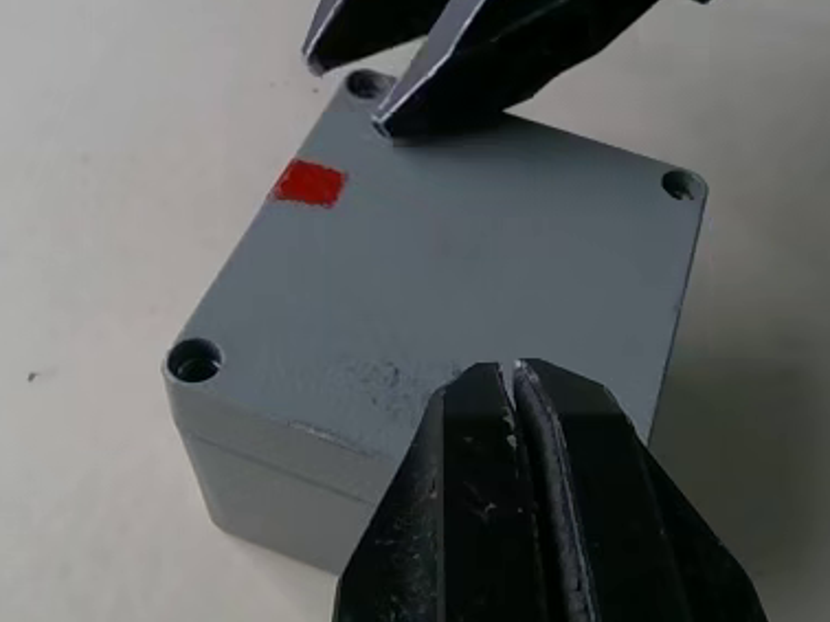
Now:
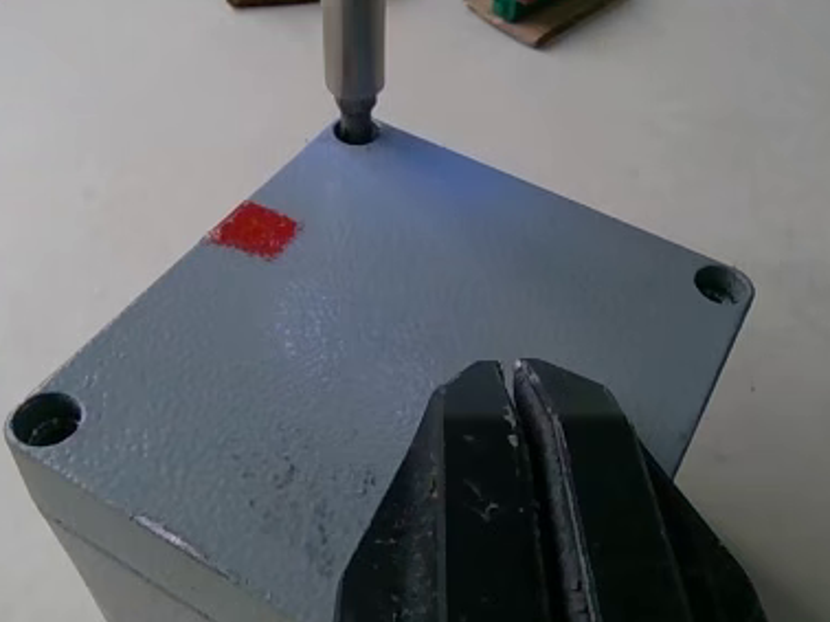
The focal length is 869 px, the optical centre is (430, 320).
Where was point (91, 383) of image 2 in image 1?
[219, 327]
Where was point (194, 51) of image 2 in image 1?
[143, 5]
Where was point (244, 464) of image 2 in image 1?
[360, 373]
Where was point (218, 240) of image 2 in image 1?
[281, 196]
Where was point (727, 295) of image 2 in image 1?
[686, 193]
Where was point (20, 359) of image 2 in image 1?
[68, 317]
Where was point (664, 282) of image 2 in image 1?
[636, 190]
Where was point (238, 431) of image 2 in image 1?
[347, 349]
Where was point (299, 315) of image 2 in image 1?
[366, 251]
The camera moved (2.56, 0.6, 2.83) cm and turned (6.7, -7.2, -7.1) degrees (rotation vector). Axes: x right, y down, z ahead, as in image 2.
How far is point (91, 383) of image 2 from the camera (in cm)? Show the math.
In image 1: (219, 327)
Lens distortion: small
Corrected for the turn = (219, 327) rotated by (-6.7, 7.2, 7.1) degrees = (325, 409)
Disparity in x = 325 - 91 = 234 px
Pixels from centre = 325 - 430 = -105 px
Depth = (focal length · move right - pixels from centre · move ahead) / disparity = (869 · 2.56 - (-105) · 2.83) / 234 = (2224.64 - (-297.15)) / 234 = 2521.79 / 234 = 10.8 cm
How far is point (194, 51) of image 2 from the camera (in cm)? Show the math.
In image 1: (143, 5)
Lens distortion: small
Corrected for the turn = (143, 5) rotated by (-6.7, 7.2, 7.1) degrees = (300, 99)
Disparity in x = 300 - 194 = 106 px
Pixels from centre = 300 - 430 = -130 px
Depth = (focal length · move right - pixels from centre · move ahead) / disparity = (869 · 2.56 - (-130) · 2.83) / 106 = (2224.64 - (-367.9)) / 106 = 2592.54 / 106 = 24.5 cm
